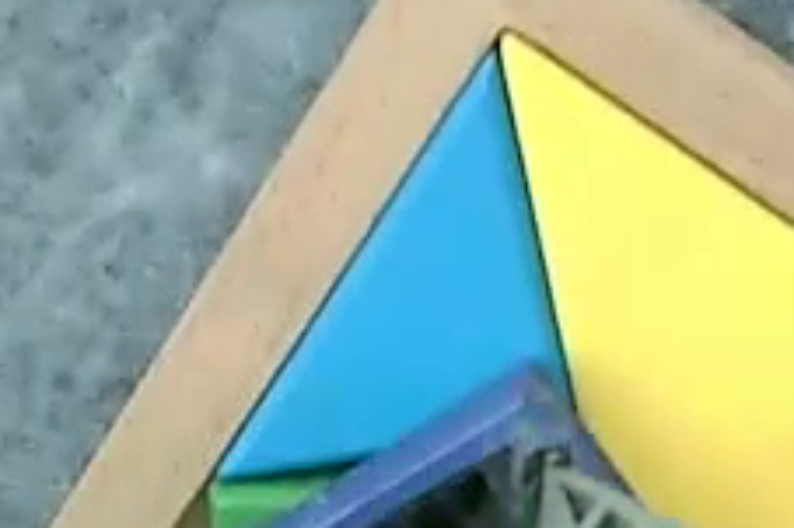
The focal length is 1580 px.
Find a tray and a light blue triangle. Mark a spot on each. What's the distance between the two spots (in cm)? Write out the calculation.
Tray: pixel (383, 57), depth ≈ 13.3 cm
Light blue triangle: pixel (421, 305), depth ≈ 14.0 cm
Gap in the image plane ≈ 2.1 cm
Depth gap = 14.0 - 13.3 = 0.7 cm
Total distance = sqrt(gap in the image plane^2 + depth gap^2) = sqrt(2.1^2 + 0.7^2) = 2.2 cm
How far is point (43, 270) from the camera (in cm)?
15.0
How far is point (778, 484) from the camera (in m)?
0.144
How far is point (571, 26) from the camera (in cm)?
13.1
